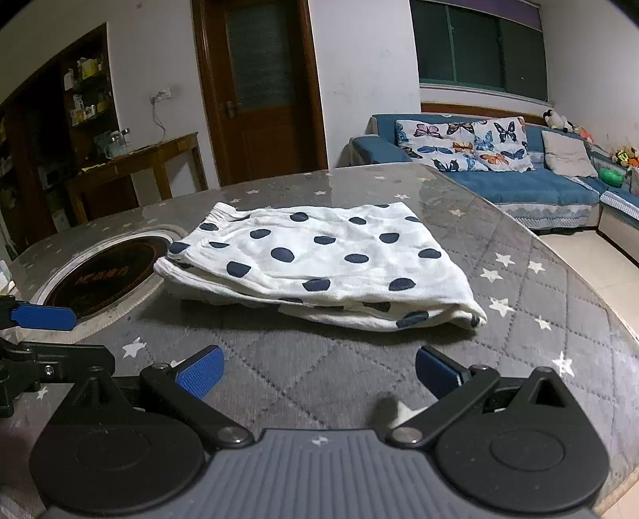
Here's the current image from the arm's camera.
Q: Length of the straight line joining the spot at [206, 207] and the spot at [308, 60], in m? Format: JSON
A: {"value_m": 1.89}
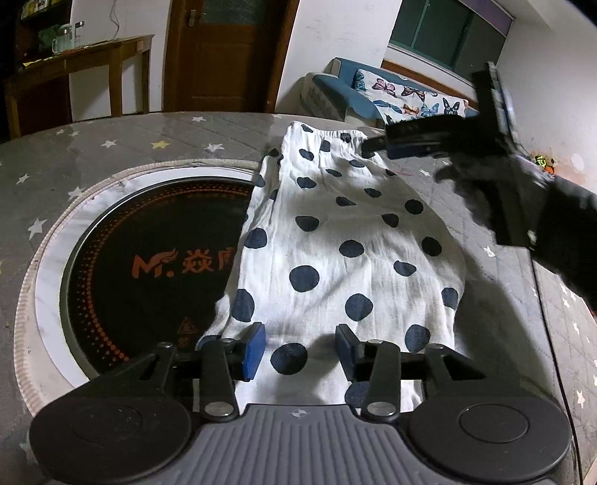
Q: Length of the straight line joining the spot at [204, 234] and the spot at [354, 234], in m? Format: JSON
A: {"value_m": 0.13}
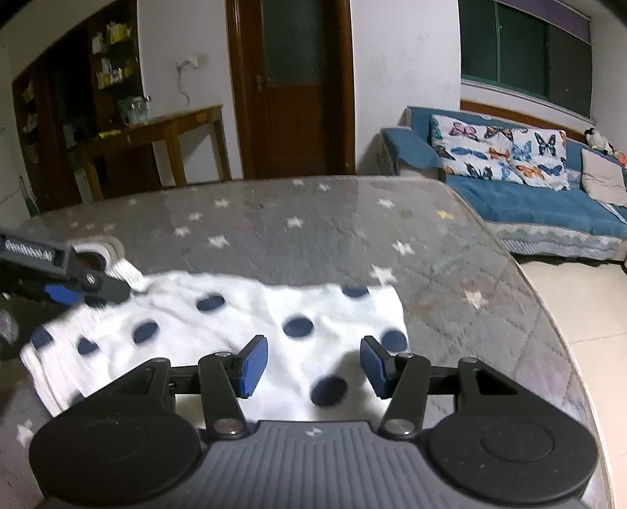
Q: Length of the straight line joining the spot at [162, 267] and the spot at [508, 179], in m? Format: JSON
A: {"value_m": 1.91}
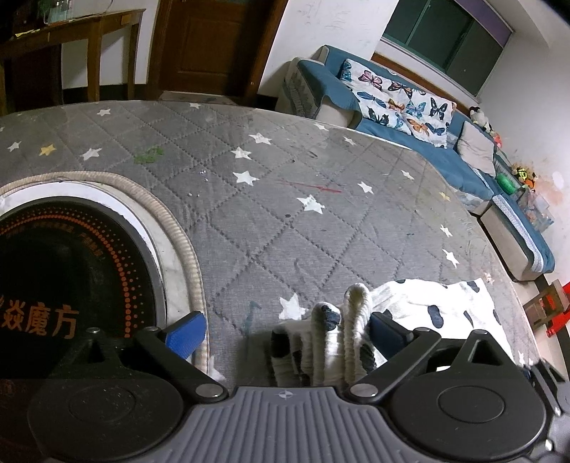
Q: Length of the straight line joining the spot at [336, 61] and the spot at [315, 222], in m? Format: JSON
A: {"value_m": 1.89}
